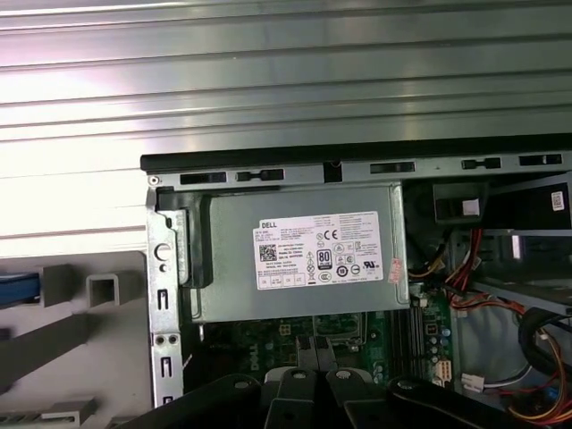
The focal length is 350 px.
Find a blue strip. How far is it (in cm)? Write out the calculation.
Position in the image: (18, 288)
Edge pixels: (20, 273), (20, 304)
Apparent span = 304 − 273 = 31 px
Actual span ≈ 2.6 cm
Distance = focal length × actual span / apparent span = 350 × 2.6 / 31 = 29.4 cm
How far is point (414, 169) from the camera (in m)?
0.21
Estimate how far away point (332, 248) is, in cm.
21.7
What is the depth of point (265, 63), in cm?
38.0
